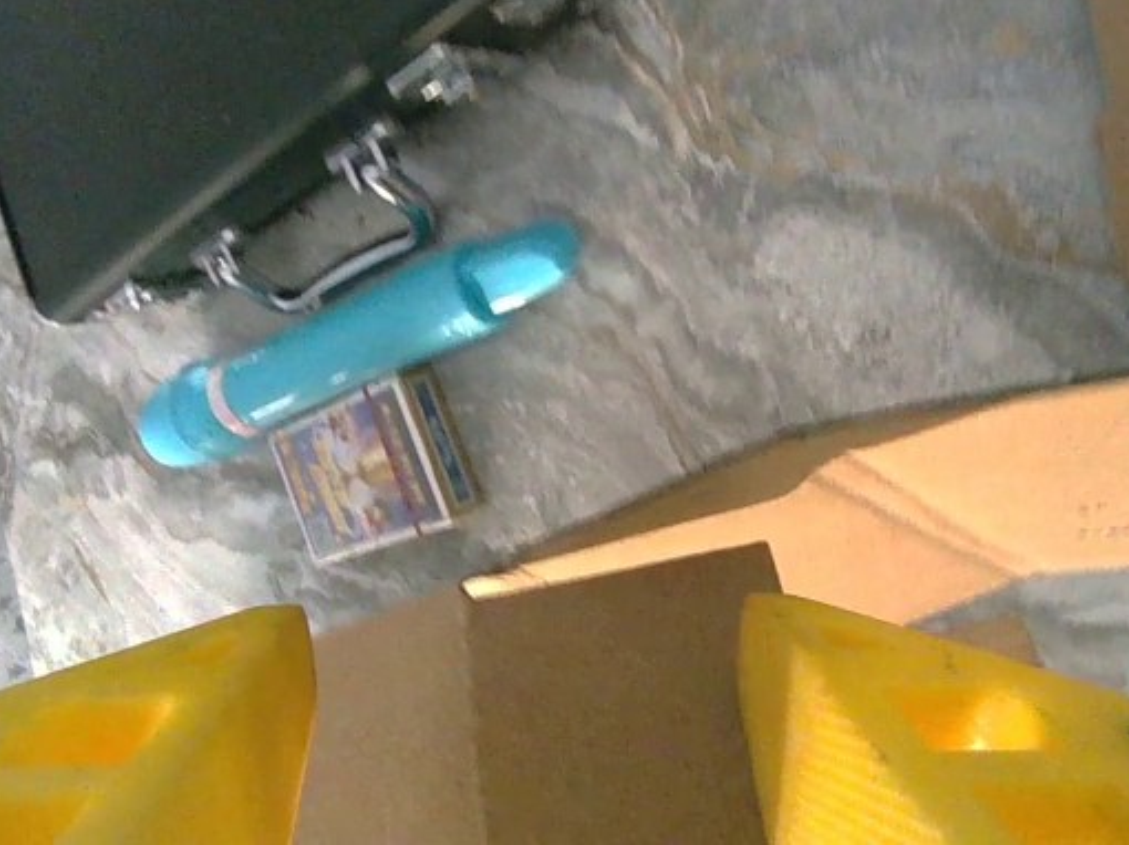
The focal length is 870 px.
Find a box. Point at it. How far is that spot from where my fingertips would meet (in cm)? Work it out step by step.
Where the fingertips would meet: at (526, 642), depth ≈ 9.3 cm
Box: at (373, 467), depth ≈ 33.7 cm
Forward = object depth − fingertip depth = 33.7 − 9.3 = 24.4 cm
Right of the fingertips ≈ -5.7 cm
Down from the fingertips ≈ 2.4 cm
Distance = √(forward² + right² + down²) = √(24.4² + (-5.7)² + 2.4²) = 25.2 cm
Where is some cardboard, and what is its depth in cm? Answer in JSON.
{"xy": [550, 713], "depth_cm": 9.0}
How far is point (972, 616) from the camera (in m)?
0.231
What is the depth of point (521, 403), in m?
0.314
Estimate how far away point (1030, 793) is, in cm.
5.8
